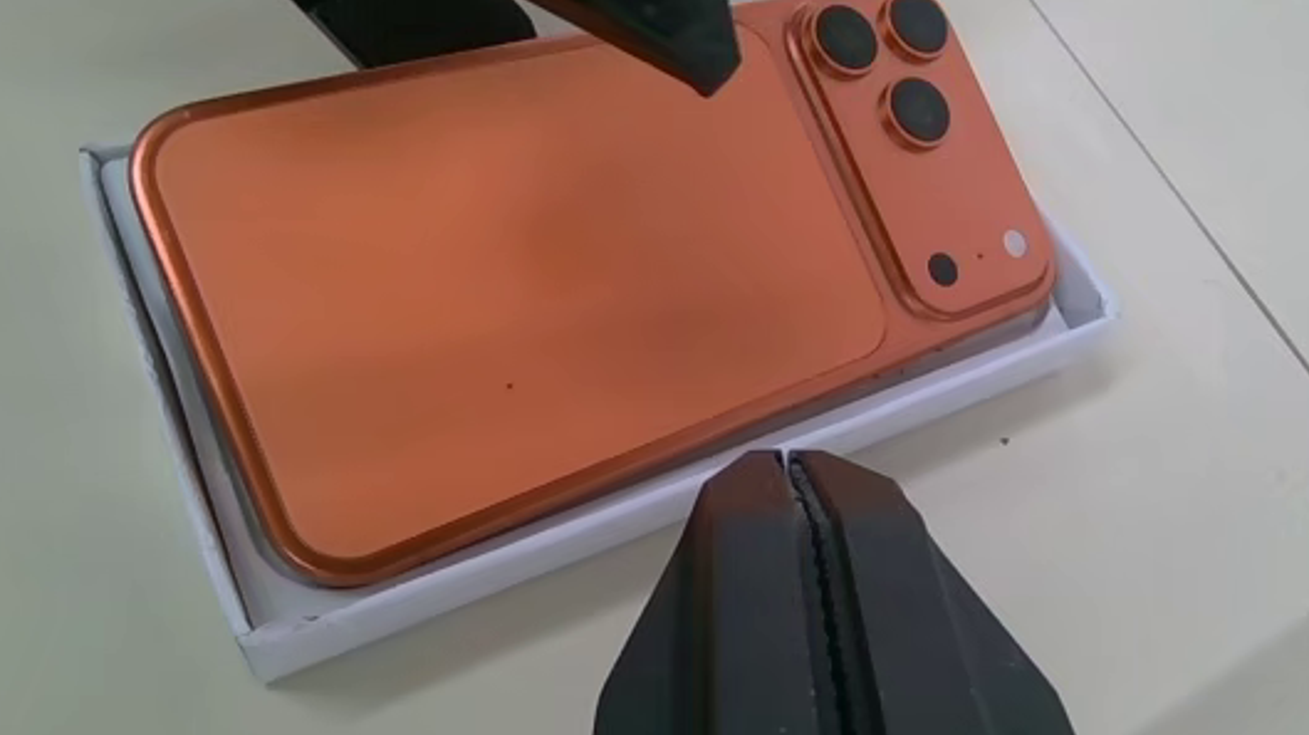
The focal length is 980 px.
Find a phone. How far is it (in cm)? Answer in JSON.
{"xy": [483, 288], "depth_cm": 15.8}
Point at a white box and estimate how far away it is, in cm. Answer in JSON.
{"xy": [293, 627], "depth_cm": 14.3}
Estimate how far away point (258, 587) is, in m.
0.147
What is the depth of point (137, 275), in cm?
15.5
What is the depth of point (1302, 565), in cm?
21.7
